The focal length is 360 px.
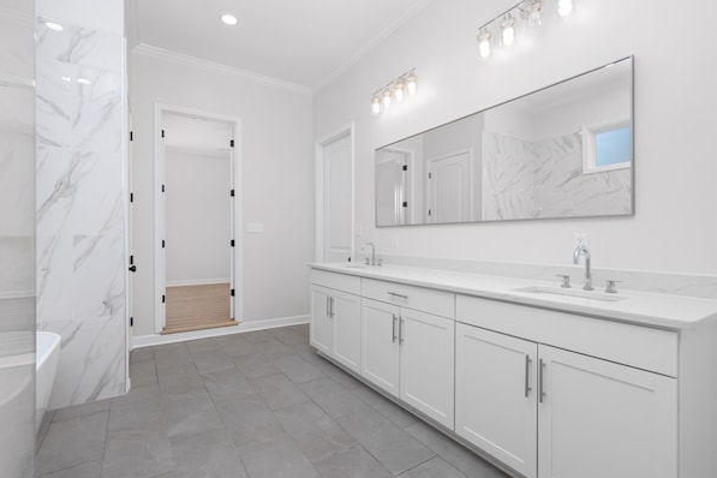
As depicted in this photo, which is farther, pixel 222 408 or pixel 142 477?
pixel 222 408

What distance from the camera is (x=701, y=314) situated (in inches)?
45.2

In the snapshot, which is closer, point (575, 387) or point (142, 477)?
point (575, 387)

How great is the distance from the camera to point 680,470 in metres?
1.07

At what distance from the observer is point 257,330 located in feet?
13.1

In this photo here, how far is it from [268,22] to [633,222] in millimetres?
3105

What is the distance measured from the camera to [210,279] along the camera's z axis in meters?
7.55

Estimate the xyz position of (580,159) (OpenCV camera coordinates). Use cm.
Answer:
(112, -40, 182)

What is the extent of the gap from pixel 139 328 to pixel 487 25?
386 cm

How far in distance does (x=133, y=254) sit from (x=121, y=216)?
3.83 feet

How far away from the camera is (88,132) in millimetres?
2310

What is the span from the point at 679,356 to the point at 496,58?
1.89 m

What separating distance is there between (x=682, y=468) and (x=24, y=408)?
160 cm

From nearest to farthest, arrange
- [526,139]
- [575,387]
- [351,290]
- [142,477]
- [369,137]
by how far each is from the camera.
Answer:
[575,387]
[142,477]
[526,139]
[351,290]
[369,137]

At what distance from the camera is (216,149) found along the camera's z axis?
23.7ft

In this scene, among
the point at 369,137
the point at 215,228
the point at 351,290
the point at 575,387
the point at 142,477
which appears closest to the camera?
the point at 575,387

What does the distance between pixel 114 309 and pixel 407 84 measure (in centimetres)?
273

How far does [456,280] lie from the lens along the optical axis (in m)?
2.02

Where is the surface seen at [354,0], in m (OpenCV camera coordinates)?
(-0.03, -1.89, 2.86)

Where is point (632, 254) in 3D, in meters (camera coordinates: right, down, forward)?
(1.24, 0.07, 1.64)

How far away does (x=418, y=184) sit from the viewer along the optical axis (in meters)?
2.87

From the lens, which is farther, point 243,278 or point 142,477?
point 243,278

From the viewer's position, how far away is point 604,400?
1.21 metres
